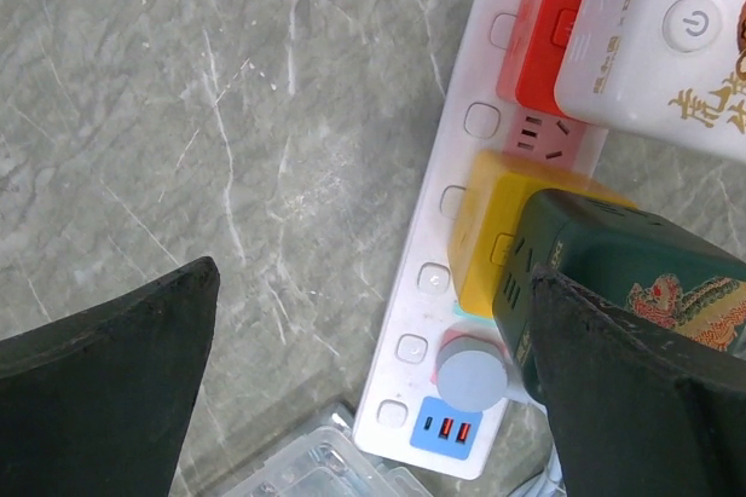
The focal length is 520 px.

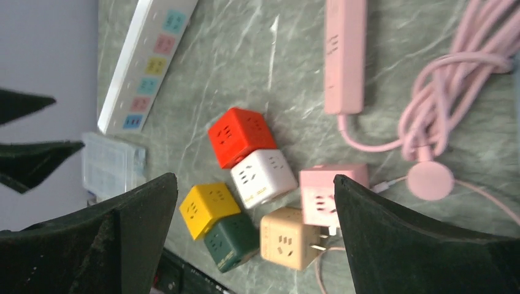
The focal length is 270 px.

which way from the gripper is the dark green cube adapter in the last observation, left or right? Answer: Left
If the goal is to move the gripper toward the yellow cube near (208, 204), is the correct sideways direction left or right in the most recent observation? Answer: Left
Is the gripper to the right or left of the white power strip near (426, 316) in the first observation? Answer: Left
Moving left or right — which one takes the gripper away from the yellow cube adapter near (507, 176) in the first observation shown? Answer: Left
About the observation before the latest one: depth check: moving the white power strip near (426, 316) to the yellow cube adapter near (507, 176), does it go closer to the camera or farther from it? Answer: Closer
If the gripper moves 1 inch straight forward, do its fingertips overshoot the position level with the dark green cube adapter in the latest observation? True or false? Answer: False
